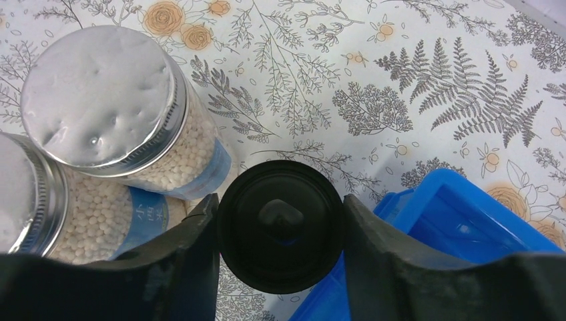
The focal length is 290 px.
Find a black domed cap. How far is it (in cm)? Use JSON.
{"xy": [279, 217], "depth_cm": 12.0}
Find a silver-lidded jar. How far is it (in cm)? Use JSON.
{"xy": [117, 118], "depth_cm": 10.1}
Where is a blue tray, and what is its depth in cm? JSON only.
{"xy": [444, 212], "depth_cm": 18.7}
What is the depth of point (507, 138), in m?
0.257
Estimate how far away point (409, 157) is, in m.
0.253
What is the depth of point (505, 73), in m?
0.272
